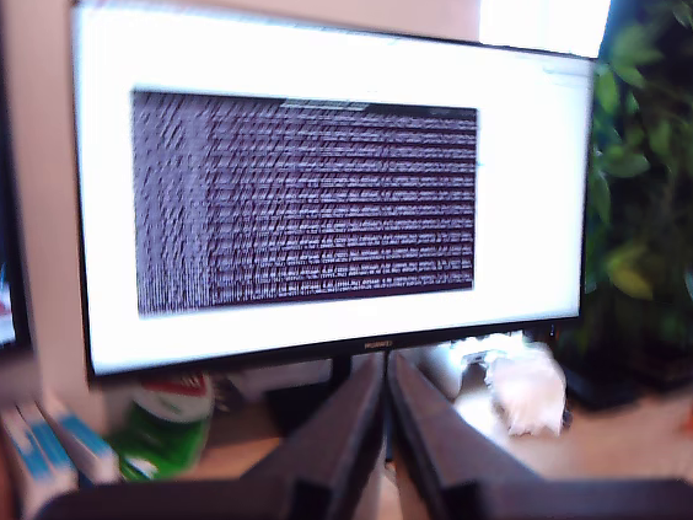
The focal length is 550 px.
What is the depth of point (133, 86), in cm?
46.7
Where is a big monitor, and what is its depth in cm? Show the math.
Position in the image: (334, 182)
Edge pixels: (78, 184), (587, 166)
Size in the image = √((587 - 78)² + (184 - 166)²) = 509 px
True size ≈ 53.9 cm
Depth = focal length × true size / size in the image = 550 × 53.9 / 509 = 58.2 cm
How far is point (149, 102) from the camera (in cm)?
47.2
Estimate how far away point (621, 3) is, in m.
0.80
